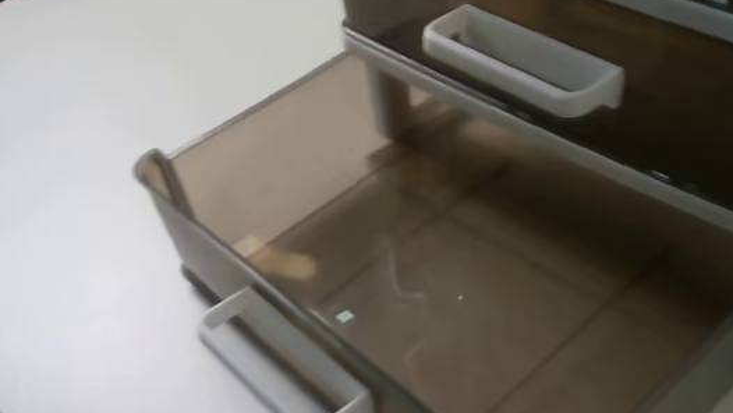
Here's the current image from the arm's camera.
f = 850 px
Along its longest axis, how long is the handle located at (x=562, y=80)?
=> 10.4 centimetres end to end.
